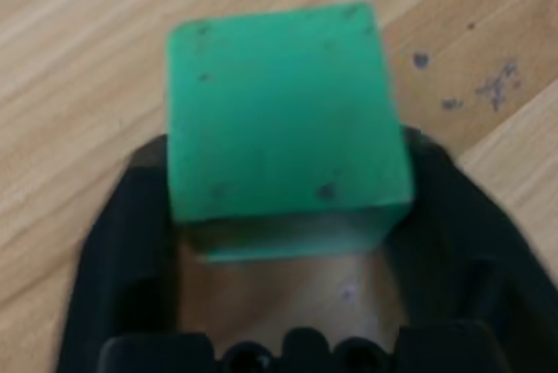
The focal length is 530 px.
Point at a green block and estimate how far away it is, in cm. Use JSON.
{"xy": [285, 115], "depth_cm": 9.2}
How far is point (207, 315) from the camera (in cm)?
11.7
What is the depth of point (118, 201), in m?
0.095
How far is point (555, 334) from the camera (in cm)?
6.7
